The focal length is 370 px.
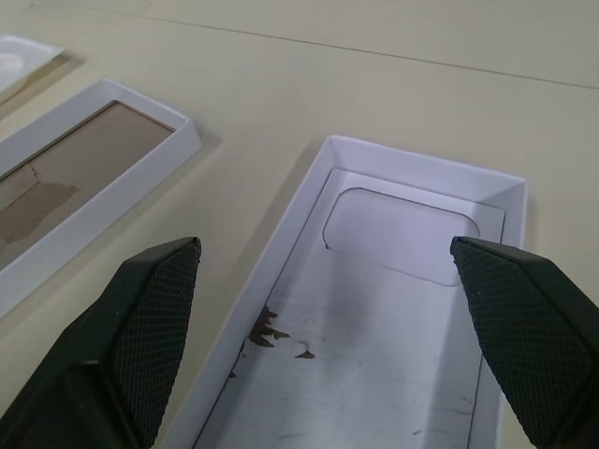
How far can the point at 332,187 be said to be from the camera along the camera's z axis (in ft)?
0.594

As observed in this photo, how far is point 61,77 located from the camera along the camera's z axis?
0.279 meters

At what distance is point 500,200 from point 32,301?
0.721 ft

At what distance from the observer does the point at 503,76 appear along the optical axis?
0.212 metres

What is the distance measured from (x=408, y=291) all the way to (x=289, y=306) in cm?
4.8

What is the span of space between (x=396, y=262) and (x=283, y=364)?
0.205ft

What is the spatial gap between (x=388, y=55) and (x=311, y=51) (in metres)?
0.052

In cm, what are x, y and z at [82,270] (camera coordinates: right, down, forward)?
(-10.2, 2.2, 17.6)

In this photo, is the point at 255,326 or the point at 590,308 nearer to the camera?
the point at 590,308

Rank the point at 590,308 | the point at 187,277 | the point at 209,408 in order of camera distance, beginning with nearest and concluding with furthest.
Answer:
the point at 590,308, the point at 187,277, the point at 209,408

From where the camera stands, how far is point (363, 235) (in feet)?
0.542

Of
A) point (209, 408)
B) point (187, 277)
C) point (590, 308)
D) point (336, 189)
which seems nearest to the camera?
point (590, 308)

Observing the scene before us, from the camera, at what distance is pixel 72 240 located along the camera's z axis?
18.0cm

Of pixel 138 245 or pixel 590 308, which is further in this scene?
pixel 138 245

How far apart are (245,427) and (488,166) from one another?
155 millimetres

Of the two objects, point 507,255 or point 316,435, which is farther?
point 316,435

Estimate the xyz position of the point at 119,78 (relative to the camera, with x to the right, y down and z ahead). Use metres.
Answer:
(-0.127, -0.106, 0.265)

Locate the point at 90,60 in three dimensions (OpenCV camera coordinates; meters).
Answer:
(-0.160, -0.129, 0.287)

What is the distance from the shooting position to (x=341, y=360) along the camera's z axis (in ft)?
0.447

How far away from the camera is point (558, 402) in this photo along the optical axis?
0.062 metres

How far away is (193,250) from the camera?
0.310 feet

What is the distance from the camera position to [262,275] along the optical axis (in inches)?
5.82

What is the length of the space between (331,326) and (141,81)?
8.58 inches
